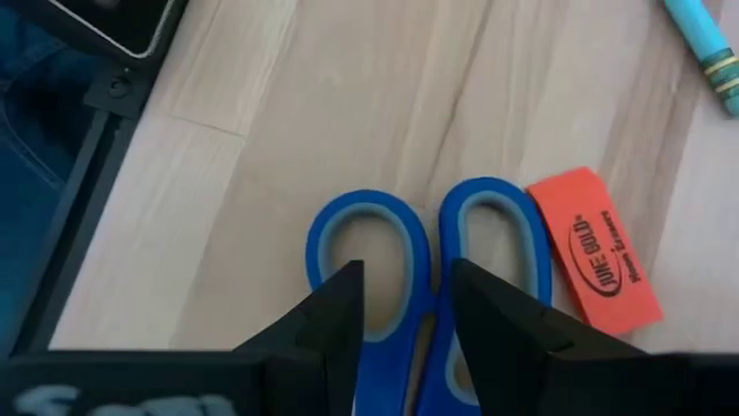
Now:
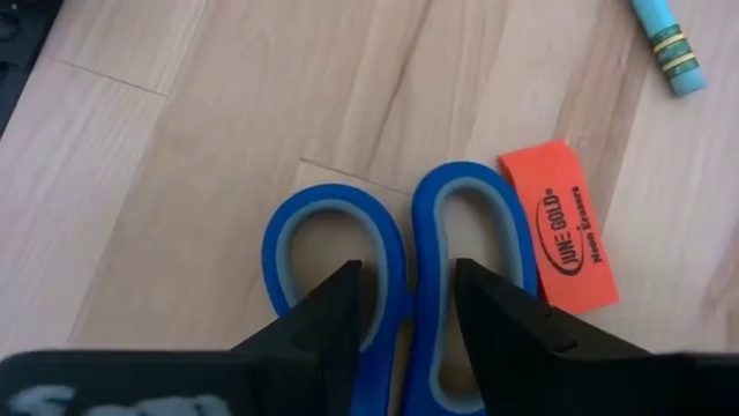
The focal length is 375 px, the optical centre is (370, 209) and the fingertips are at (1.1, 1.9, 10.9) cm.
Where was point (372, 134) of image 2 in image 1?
[428, 162]
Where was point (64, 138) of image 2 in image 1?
[163, 175]
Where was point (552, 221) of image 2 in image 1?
[585, 245]
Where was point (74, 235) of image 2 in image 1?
[173, 254]
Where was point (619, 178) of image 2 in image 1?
[673, 197]
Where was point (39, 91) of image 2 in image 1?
[145, 139]
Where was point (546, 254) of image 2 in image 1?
[582, 276]
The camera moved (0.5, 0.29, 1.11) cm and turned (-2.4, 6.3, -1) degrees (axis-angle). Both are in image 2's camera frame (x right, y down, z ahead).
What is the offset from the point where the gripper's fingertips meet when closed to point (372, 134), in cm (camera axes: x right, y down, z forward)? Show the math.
Match in image 1: (428, 162)
Lens distortion: small
Corrected for the turn = (428, 162) rotated by (2.4, -6.3, 1) degrees = (387, 147)
Disparity in x = 387 - 372 = 15 px
Pixels from centre = 387 - 370 = 17 px
Depth = (focal length · move right - pixels from centre · move ahead) / disparity = (375 · 0.5 - 17 · 1.11) / 15 = (187.5 - 18.87) / 15 = 168.63 / 15 = 11.2 cm
Right of the camera = (x - centre x) · depth / focal length = (372 - 370) · 11.2 / 375 = 0.1 cm
Down from the camera = (y - centre y) · depth / focal length = (134 - 209) · 11.2 / 375 = -2.2 cm
From the fingertips = (right, down, depth) - fingertips = (0.1, -2.2, 11.2) - (1.1, 1.9, 10.9) = (-1.0, -4.1, 0.3) cm
Between the fingers? no
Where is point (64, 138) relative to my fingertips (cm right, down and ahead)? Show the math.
Match in image 1: (163, 175)
Lens distortion: small
Corrected for the turn = (163, 175) rotated by (2.4, -6.3, 1) degrees = (105, 152)
Disparity in x = 105 - 64 = 41 px
Pixels from centre = 105 - 370 = -265 px
Depth = (focal length · move right - pixels from centre · move ahead) / disparity = (375 · 0.5 - (-265) · 1.11) / 41 = (187.5 - (-294.15)) / 41 = 481.65 / 41 = 11.7 cm
Right of the camera ≈ -9.7 cm
Down from the camera ≈ -2.3 cm
From the fingertips = (right, down, depth) - fingertips = (-9.7, -2.3, 11.7) - (1.1, 1.9, 10.9) = (-10.8, -4.2, 0.8) cm
Between the fingers? no
